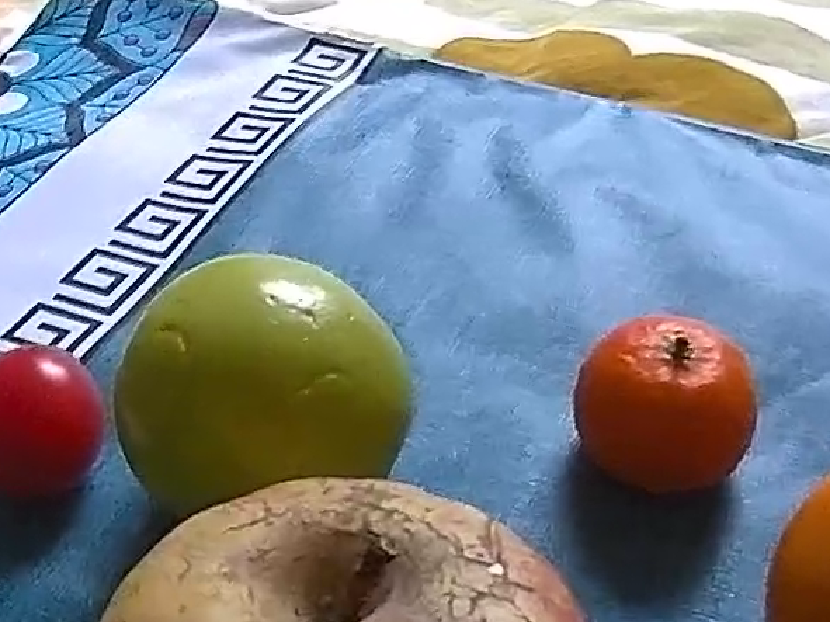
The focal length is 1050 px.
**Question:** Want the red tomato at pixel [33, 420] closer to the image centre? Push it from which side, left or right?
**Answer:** left

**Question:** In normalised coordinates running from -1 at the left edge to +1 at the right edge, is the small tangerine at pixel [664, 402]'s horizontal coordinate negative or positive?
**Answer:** positive

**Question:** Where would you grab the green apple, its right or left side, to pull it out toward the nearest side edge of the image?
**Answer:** left

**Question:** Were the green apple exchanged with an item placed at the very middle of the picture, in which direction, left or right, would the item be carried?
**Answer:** left

